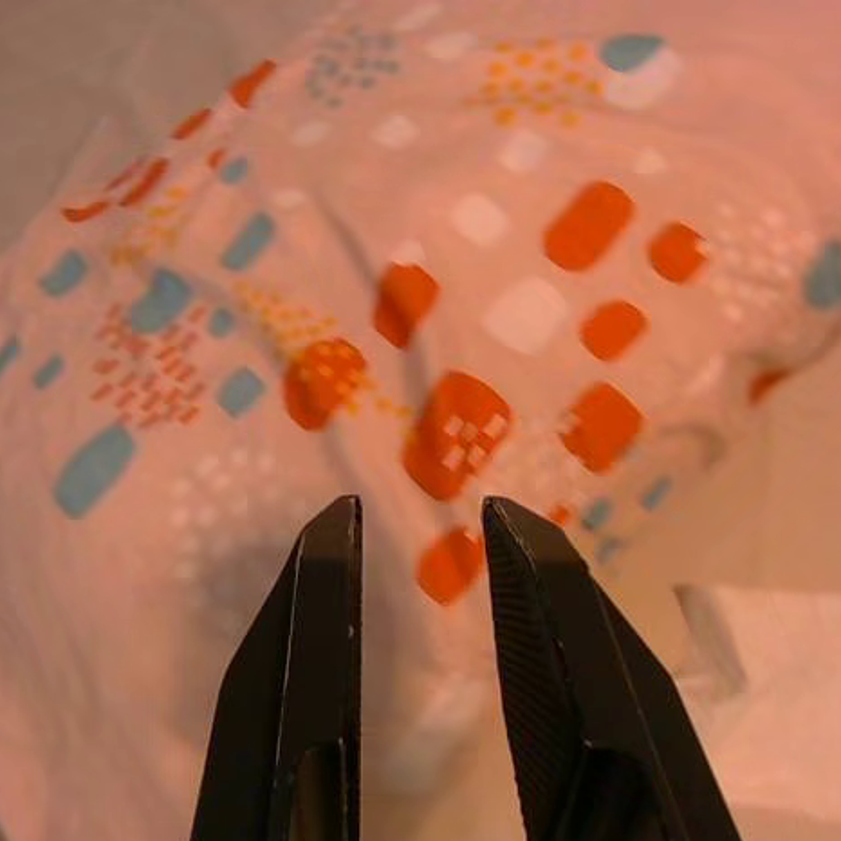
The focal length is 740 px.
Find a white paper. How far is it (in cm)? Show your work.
Location: (787, 693)
Opposite edges: (781, 590), (785, 812)
Size in the image = √((785 - 781)² + (812 - 590)²) = 222 px
True size ≈ 9.2 cm
Depth = focal length · true size / size in the image = 740 · 9.2 / 222 = 30.7 cm
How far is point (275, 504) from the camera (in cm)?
26.0
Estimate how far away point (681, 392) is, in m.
0.258
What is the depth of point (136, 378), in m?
0.291
